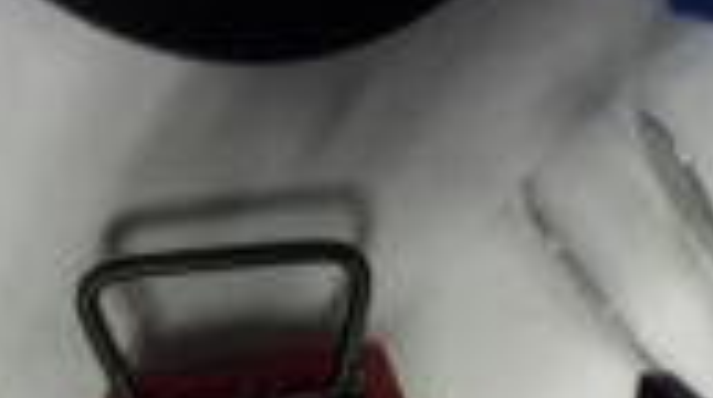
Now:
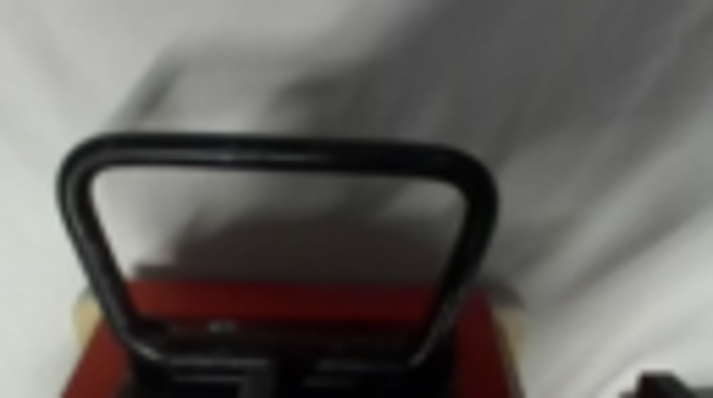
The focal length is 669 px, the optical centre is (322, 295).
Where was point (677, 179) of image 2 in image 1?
[497, 386]
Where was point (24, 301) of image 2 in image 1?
out of view
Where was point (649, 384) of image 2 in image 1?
on the gripper
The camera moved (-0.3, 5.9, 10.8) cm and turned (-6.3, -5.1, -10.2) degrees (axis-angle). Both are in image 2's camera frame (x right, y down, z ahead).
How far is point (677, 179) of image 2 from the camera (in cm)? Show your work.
Same point in image 1: (497, 386)
Lens distortion: small
Corrected for the turn = (497, 386) rotated by (6.3, 5.1, 10.2) degrees = (547, 349)
Shift in y = 349 − 179 = 170 px
Pixels from centre = 349 − 295 = 54 px
Depth = (focal length × move down − pixels from centre × move ahead) / shift = (669 × 5.9 − 54 × 10.8) / 170 = (3947.1 − 583.2) / 170 = 3363.9 / 170 = 19.8 cm
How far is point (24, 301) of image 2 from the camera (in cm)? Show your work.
Same point in image 1: out of view, so can't triangulate
Depth ≈ 23.7 cm
